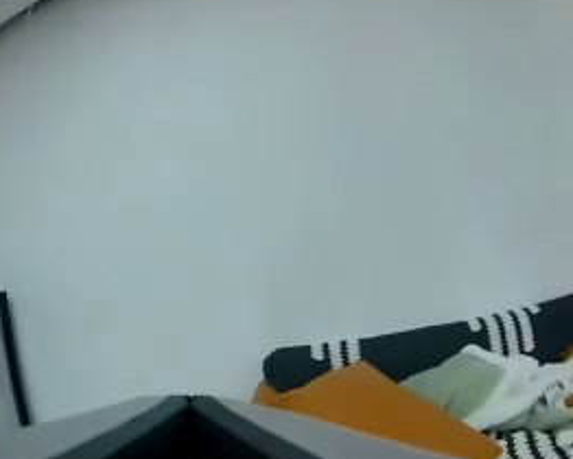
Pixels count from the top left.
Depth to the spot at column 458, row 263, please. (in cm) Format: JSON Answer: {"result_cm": 123.1}
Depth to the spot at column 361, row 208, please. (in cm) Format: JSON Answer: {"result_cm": 125.2}
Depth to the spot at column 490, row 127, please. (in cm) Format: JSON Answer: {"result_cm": 124.8}
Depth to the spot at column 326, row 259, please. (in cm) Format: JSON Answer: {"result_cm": 124.7}
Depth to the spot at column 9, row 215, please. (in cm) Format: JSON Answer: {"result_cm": 129.6}
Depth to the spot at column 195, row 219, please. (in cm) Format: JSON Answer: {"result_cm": 126.8}
